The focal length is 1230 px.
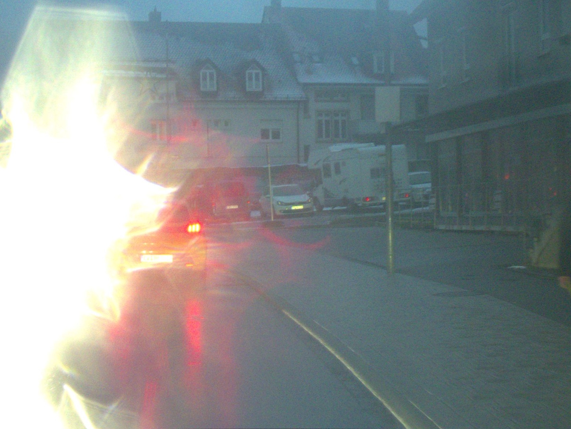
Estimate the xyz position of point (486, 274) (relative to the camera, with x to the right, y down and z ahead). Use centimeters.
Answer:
(322, 96, 1975)

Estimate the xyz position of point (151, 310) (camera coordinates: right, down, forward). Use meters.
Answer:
(-2.10, 1.49, 19.14)

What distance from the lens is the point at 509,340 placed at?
11842mm

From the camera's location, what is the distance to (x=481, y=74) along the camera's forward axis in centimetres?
3670

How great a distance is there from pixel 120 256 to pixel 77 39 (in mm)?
58460

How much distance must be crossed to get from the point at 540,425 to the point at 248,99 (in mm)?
67709

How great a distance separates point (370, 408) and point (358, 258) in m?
16.8

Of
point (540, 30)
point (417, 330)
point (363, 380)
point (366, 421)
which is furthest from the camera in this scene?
point (540, 30)

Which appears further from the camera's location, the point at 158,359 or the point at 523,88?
the point at 523,88

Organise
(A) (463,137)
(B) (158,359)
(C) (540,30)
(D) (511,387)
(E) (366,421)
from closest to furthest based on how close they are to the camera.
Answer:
(E) (366,421) → (D) (511,387) → (B) (158,359) → (C) (540,30) → (A) (463,137)

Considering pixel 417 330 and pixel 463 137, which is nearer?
pixel 417 330

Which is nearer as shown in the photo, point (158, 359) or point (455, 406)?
point (455, 406)

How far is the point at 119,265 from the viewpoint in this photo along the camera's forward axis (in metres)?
19.2

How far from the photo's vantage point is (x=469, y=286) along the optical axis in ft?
59.5

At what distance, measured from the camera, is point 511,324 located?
43.1 feet

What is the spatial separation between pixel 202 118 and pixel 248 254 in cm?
5548

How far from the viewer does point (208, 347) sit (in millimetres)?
19200

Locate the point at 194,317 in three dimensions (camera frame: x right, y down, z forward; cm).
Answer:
(-144, 161, 1930)

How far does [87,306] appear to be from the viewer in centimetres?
1901

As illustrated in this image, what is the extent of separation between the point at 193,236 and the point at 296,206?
3281cm

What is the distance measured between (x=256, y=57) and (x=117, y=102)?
407 inches

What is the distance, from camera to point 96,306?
19.1 m

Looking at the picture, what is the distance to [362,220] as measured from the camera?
1780 inches
